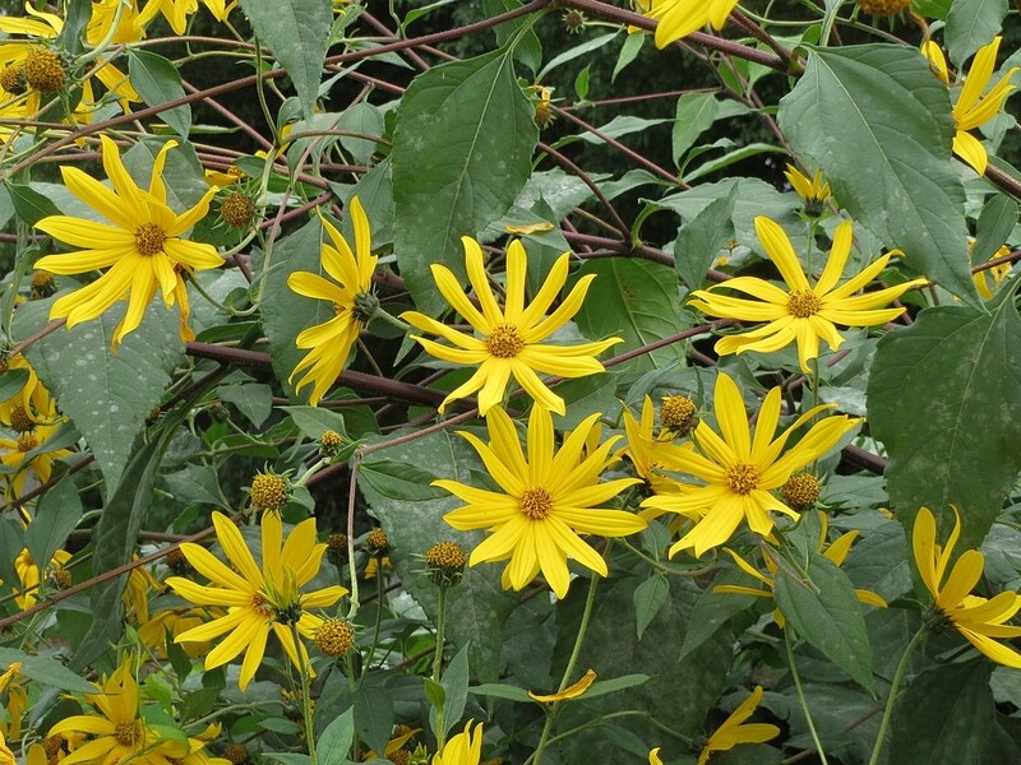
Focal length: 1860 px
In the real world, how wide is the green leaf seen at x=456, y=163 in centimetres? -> 4.8
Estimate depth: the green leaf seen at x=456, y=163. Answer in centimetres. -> 66.1
